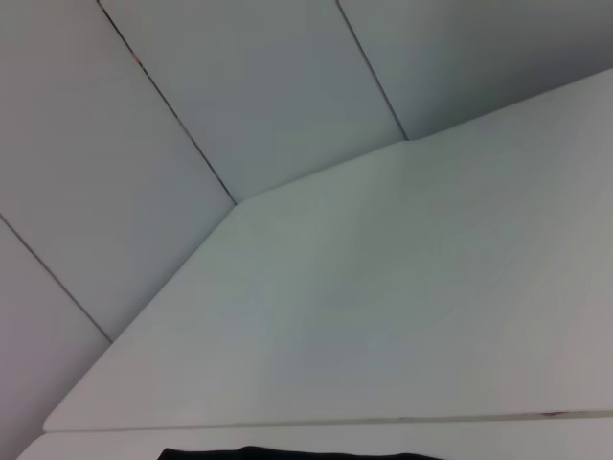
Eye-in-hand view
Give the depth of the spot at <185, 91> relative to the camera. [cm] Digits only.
109.2
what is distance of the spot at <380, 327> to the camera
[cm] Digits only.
57.0
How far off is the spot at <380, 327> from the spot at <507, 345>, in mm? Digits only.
141
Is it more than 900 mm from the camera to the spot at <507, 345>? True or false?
False.
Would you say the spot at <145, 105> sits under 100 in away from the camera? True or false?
True.
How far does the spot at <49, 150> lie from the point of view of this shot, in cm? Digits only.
93.6
